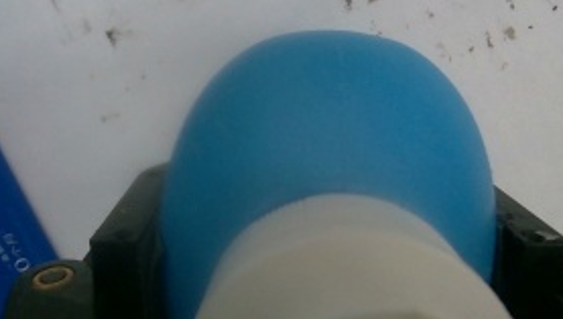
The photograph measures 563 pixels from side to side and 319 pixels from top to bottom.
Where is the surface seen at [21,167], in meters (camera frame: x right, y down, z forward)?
(-0.143, 0.004, 0.234)

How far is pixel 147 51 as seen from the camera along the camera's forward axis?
22.1 centimetres

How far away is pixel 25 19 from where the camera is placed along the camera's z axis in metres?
0.217

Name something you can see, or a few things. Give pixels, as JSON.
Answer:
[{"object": "white cap", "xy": [348, 315]}, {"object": "bottle", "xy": [328, 153]}]

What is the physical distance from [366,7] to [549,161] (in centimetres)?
12.4

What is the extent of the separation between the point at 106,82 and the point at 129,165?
0.045 m

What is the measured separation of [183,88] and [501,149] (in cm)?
16.6

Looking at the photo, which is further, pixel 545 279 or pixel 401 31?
pixel 401 31

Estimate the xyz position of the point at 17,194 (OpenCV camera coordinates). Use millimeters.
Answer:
(-143, 19, 231)

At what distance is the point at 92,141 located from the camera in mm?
231

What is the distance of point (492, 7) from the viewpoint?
216 millimetres

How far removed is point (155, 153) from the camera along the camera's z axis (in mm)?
233

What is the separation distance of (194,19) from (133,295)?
0.562 feet

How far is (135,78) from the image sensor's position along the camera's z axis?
224 mm

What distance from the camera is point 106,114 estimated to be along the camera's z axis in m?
0.228

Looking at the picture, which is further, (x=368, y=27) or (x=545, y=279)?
(x=368, y=27)

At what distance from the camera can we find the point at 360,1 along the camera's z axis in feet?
0.707
